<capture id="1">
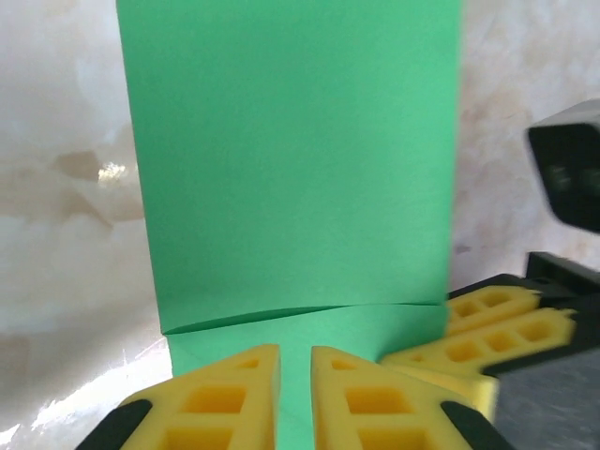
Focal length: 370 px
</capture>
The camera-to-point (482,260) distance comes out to 8 inches.
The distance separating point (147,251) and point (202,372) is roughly 2 inches.
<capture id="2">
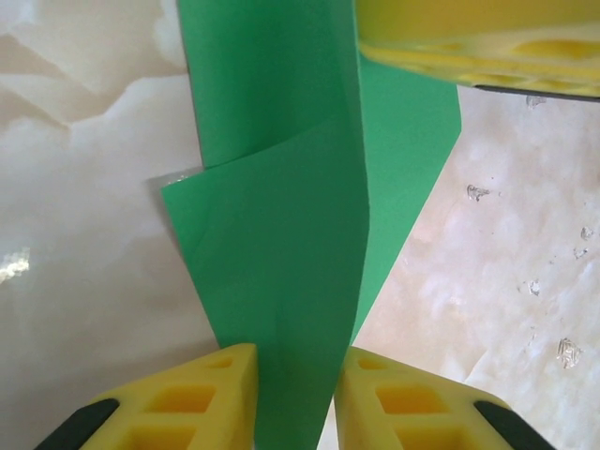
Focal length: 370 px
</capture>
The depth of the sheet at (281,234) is 3 inches.
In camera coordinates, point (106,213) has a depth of 3 inches.
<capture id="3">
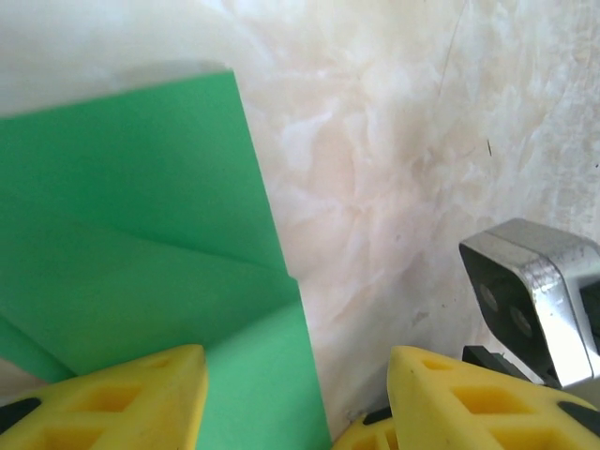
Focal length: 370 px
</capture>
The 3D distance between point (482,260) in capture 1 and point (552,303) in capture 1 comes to 4 inches.
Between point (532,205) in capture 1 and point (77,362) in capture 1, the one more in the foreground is point (77,362) in capture 1.
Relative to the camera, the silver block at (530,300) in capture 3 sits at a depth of 4 inches.
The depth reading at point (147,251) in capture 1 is 4 inches.
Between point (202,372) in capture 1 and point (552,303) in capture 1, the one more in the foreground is point (202,372) in capture 1.
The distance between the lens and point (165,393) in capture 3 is 3 inches.
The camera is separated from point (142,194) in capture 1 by 4 inches.
